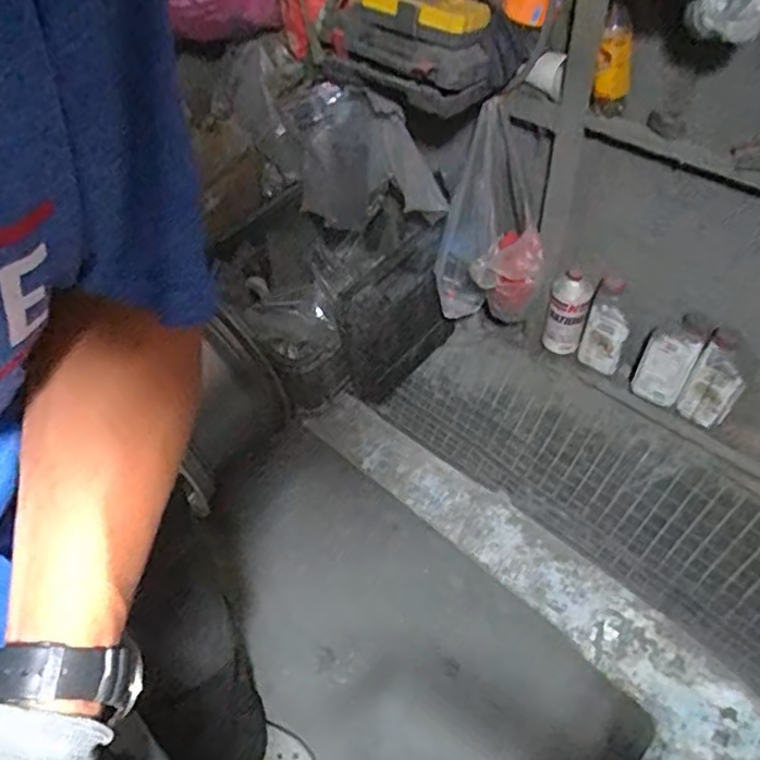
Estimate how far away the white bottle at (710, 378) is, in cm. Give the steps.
Edges: (738, 333), (692, 422)
Actual span ≈ 19.0 cm
Span in the image = √((738 - 692)² + (422 - 333)²) = 100 px
Focal length ≈ 650 px
Distance = focal length · actual span / span in the image = 650 · 19.0 / 100 = 123.5 cm
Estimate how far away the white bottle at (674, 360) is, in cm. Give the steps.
Edges: (690, 313), (646, 401)
Actual span ≈ 19.5 cm
Span in the image = √((690 - 646)² + (401 - 313)²) = 98 px
Distance = focal length · actual span / span in the image = 650 · 19.5 / 98 = 129.3 cm
